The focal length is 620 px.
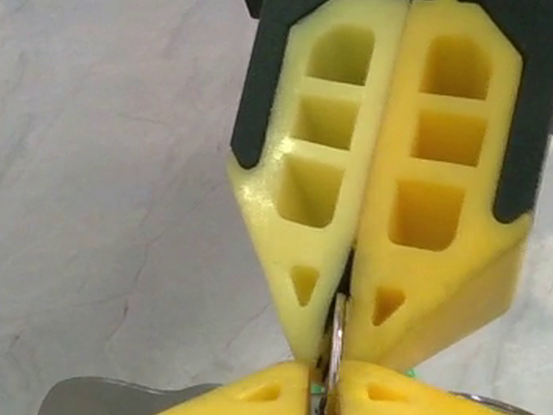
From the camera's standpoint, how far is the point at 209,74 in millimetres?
496

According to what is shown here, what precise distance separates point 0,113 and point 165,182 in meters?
0.157

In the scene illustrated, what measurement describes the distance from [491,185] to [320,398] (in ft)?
0.131

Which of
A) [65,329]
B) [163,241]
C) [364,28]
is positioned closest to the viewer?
[364,28]

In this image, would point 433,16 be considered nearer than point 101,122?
Yes

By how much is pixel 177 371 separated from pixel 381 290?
230mm

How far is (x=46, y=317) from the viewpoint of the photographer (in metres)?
0.331

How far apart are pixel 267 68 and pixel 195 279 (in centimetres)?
25.2

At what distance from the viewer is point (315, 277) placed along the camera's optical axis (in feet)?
0.324

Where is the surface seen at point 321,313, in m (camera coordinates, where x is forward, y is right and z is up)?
(0.096, 0.007, -0.016)

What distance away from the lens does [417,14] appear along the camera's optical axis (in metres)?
0.096

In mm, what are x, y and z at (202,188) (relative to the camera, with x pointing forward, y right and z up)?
(398, -46, 12)

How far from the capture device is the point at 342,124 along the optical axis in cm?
10.3

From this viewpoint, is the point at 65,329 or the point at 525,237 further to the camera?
the point at 65,329

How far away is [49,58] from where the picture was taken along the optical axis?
522mm

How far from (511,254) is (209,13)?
0.529 metres

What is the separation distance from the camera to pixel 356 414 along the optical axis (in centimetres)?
7.5

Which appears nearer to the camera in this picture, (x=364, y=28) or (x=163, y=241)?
(x=364, y=28)

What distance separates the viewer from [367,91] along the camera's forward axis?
3.86 inches

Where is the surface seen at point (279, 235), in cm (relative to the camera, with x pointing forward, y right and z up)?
(10.0, 0.1, -0.4)

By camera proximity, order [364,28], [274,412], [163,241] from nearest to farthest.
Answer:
1. [274,412]
2. [364,28]
3. [163,241]

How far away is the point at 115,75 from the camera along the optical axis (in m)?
0.498

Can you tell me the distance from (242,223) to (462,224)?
0.946 ft
